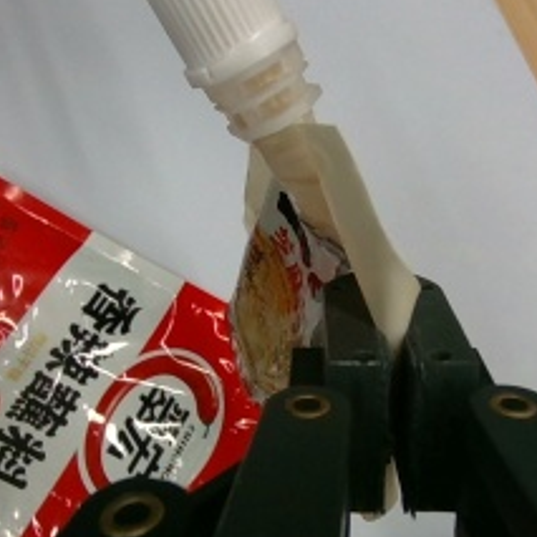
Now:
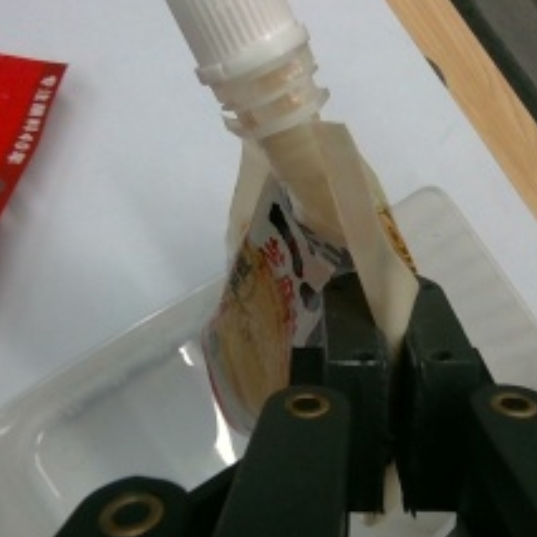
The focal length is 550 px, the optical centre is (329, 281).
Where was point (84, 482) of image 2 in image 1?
out of view
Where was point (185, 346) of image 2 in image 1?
out of view
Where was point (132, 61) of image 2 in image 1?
hidden
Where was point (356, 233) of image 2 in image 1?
moved
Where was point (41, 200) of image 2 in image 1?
hidden
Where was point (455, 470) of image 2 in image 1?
on the gripper
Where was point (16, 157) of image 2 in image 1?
hidden
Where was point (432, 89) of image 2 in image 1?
out of view
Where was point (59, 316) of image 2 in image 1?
out of view
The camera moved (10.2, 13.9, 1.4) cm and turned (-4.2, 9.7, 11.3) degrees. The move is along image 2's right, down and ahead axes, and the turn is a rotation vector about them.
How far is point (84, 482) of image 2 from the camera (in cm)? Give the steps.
In image 1: out of view, so can't triangulate
Depth: about 25.9 cm
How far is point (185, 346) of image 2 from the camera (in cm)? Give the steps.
In image 1: out of view, so can't triangulate
Depth: about 29.5 cm
